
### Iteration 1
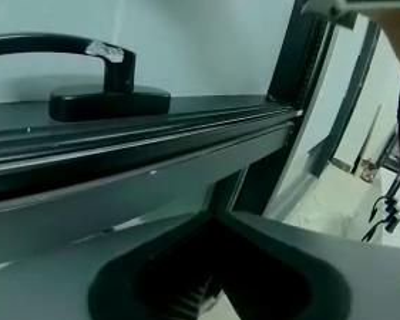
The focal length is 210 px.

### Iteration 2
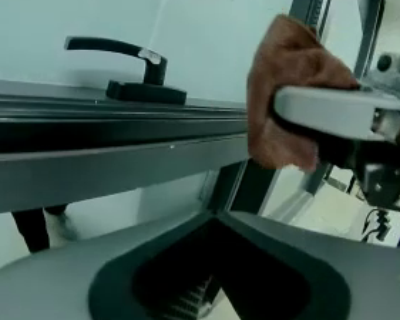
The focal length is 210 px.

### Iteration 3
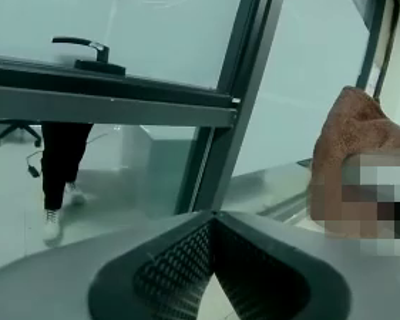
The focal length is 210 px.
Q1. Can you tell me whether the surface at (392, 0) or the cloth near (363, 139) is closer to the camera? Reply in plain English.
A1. The cloth near (363, 139) sits closer.

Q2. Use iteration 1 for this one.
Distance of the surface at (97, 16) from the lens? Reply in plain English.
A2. Depth: 17 centimetres.

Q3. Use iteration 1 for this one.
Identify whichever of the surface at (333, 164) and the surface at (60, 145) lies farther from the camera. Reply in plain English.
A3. The surface at (333, 164) is further.

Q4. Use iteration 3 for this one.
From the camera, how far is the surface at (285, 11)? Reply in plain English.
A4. 72 centimetres, roughly.

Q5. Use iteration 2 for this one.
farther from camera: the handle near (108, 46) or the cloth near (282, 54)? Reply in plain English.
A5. I'd go with the handle.

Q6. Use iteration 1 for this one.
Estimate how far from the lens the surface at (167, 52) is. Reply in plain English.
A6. Its depth is about 24 centimetres.

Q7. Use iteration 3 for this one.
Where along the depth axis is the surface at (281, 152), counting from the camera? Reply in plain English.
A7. Roughly 122 centimetres.

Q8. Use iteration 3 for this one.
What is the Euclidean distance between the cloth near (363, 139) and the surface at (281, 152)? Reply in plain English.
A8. Roughly 113 centimetres.

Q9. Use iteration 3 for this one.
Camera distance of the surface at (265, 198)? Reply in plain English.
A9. It's roughly 166 centimetres from the lens.

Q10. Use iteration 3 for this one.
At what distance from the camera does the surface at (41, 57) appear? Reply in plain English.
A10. It's about 39 centimetres away.

